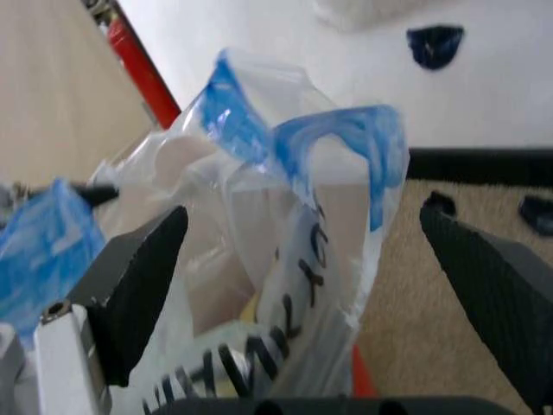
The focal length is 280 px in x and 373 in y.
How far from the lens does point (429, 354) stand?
0.351m

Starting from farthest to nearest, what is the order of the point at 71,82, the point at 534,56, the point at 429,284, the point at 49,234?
the point at 71,82 → the point at 429,284 → the point at 534,56 → the point at 49,234

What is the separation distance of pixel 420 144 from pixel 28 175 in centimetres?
211.3

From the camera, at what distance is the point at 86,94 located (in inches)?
69.45

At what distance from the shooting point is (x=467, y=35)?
0.338 meters

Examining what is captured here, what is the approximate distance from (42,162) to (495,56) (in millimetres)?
2178

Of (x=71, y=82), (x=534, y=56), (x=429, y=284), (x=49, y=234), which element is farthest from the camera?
(x=71, y=82)

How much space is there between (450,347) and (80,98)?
2.109 meters

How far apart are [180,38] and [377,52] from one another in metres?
0.501

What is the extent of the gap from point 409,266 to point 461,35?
0.796ft

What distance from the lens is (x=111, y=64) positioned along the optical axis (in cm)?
181.1

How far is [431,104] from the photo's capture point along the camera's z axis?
41.2cm

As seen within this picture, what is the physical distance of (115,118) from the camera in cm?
189.3

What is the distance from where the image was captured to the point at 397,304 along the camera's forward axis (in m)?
0.406

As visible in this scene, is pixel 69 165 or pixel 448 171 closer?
pixel 448 171

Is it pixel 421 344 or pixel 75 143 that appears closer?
pixel 421 344

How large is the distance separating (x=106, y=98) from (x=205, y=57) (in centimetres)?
151.3

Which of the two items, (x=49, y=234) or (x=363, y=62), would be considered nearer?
(x=49, y=234)

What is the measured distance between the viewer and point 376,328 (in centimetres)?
40.4

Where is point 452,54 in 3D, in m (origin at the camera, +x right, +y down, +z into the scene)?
(0.230, -0.150, 0.358)

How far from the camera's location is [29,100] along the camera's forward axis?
160.6 cm

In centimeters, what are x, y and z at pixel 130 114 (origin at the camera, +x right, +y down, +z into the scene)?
(-100.4, -49.5, 194.5)

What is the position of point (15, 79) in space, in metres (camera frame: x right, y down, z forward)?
(-1.442, -0.541, 1.553)
